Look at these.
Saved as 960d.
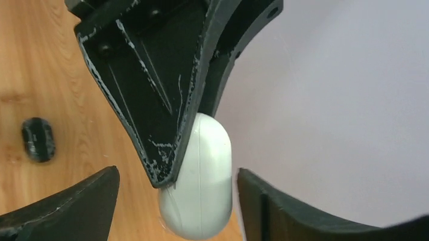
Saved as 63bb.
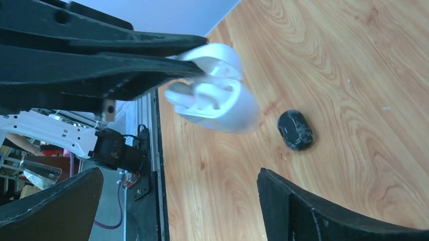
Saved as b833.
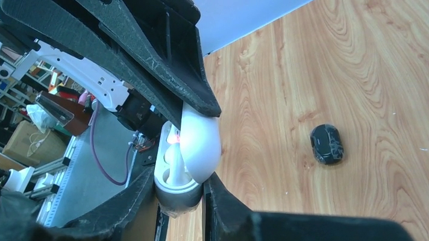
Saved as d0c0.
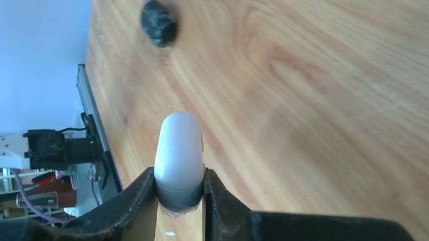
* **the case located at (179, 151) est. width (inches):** 0.9
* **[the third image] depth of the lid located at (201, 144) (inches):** 4.4
